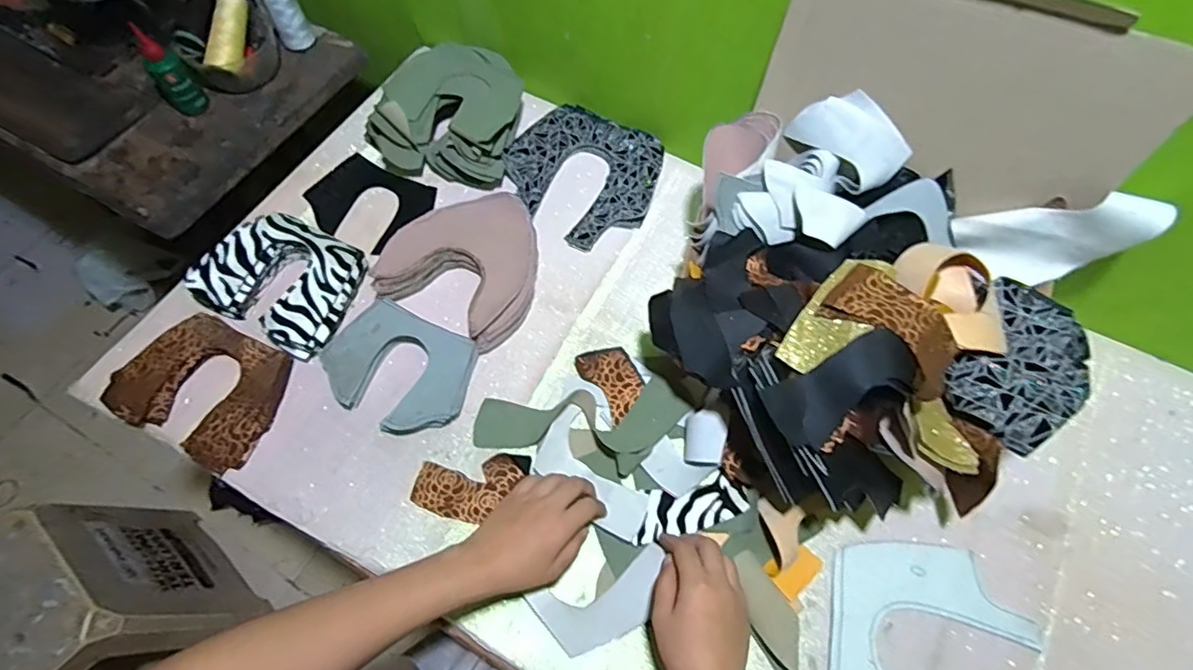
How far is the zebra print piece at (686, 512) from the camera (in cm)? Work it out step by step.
Edge pixels: (636, 534), (752, 499)
Real span ≈ 11.7 cm
Span in pixels = √((752 - 636)² + (534 - 499)²) = 121 px
Focal length ≈ 560 px
Depth = focal length · real span / span in pixels = 560 · 11.7 / 121 = 54.1 cm
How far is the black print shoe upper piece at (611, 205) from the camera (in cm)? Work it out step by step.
Edge pixels: (506, 150), (650, 206)
Real span ≈ 19.8 cm
Span in pixels = √((650 - 506)² + (206 - 150)²) = 155 px
Depth = focal length · real span / span in pixels = 560 · 19.8 / 155 = 71.5 cm
